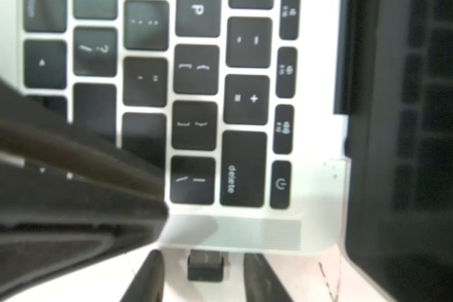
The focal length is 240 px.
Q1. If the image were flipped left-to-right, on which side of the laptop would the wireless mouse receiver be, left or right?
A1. right

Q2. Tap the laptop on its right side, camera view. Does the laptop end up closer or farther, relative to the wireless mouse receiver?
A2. closer

